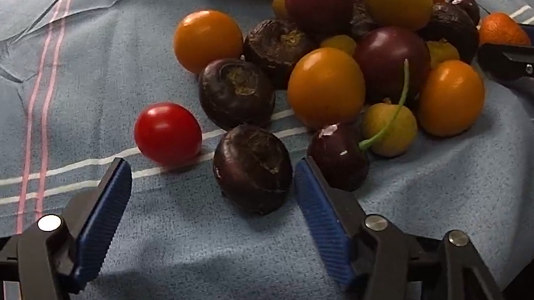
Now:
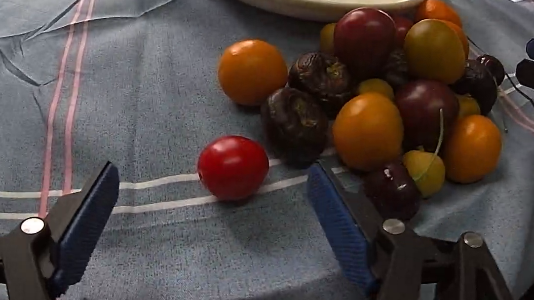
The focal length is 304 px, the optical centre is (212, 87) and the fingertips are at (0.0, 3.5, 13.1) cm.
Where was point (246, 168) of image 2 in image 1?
[176, 133]
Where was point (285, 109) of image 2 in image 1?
[218, 79]
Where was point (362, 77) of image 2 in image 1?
[322, 38]
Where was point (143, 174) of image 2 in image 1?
[107, 150]
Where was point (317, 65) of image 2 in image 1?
[268, 32]
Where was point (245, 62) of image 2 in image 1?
[196, 32]
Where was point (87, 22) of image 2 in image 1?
[64, 19]
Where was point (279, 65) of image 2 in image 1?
[230, 32]
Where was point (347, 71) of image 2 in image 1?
[306, 37]
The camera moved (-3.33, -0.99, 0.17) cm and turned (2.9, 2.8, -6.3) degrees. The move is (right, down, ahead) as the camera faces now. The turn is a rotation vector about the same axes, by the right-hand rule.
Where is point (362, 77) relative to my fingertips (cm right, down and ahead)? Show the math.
Match in image 1: (322, 38)
Lens distortion: too large to triangulate
Depth ≈ 16.8 cm
Right of the camera ≈ 9.0 cm
Down from the camera ≈ -0.6 cm
From the fingertips = (right, down, depth) − fingertips = (9.0, -0.6, 16.8) − (0.0, 3.5, 13.1) = (9.0, -4.1, 3.7) cm
Would the fingertips close on that exact spot? no
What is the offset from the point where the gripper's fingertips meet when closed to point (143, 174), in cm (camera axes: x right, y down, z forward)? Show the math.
Match in image 1: (107, 150)
Lens distortion: small
With the camera's turn undone = (107, 150) rotated by (-2.9, -2.8, 6.3) degrees = (81, 154)
Shift in x = 81 − 143 = -62 px
Pixels from centre = 81 − 212 = -131 px
Depth = (focal length × move right − pixels from centre × move ahead) / shift = (304 × (-3.33) − (-131) × 0.17) / (-62) = (-1012.32 − (-22.27)) / (-62) = -990.05 / (-62) = 16.0 cm
Right of the camera ≈ -3.8 cm
Down from the camera ≈ 4.8 cm
From the fingertips = (right, down, depth) − fingertips = (-3.8, 4.8, 16.0) − (0.0, 3.5, 13.1) = (-3.8, 1.3, 2.9) cm
Would the fingertips close on that exact spot? no
